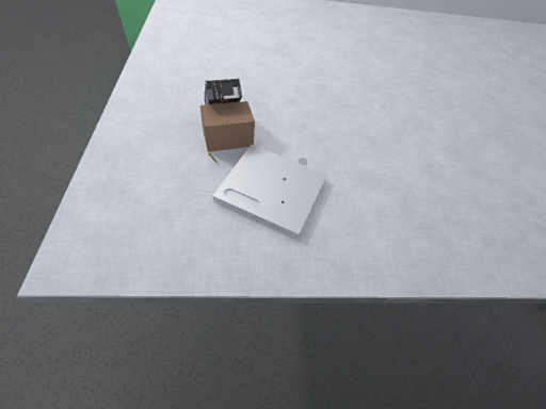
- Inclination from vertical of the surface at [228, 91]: 51°
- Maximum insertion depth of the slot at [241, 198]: 0.005 m
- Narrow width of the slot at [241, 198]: 0.022 m
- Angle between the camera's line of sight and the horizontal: 55°
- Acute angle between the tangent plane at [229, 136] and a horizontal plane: 90°
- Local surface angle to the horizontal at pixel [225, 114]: 0°
